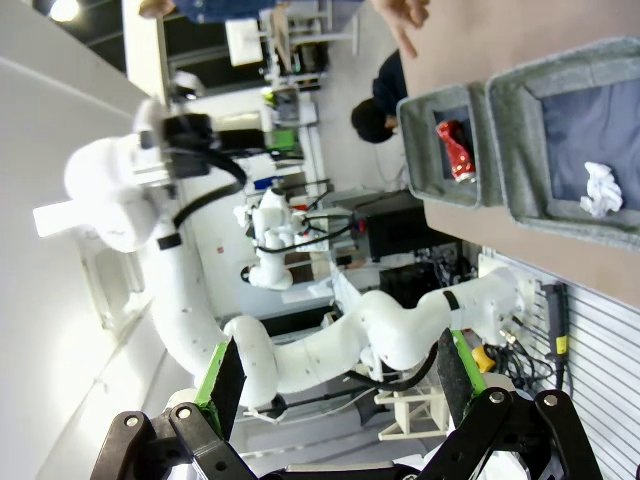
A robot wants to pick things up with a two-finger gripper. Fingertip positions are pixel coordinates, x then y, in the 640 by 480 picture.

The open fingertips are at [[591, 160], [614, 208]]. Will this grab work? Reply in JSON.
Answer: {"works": false, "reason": "finger_hits_object"}

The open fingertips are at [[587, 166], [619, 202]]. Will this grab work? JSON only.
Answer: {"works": false, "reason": "finger_hits_object"}

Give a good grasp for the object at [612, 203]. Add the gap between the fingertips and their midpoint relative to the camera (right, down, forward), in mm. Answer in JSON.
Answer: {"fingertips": [[585, 188], [622, 179]], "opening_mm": 69, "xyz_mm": [364, -83, 360]}

